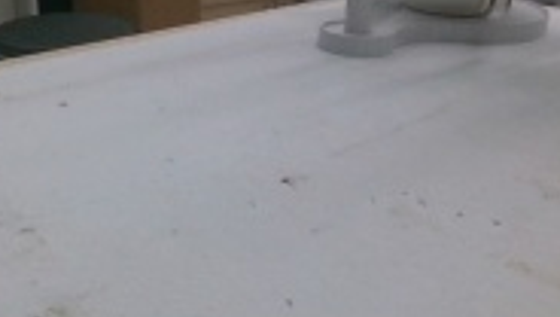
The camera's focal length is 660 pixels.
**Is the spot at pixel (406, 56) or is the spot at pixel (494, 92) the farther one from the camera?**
the spot at pixel (406, 56)

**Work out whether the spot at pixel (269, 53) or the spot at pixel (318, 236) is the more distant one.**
the spot at pixel (269, 53)

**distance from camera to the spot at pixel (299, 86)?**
0.43 metres

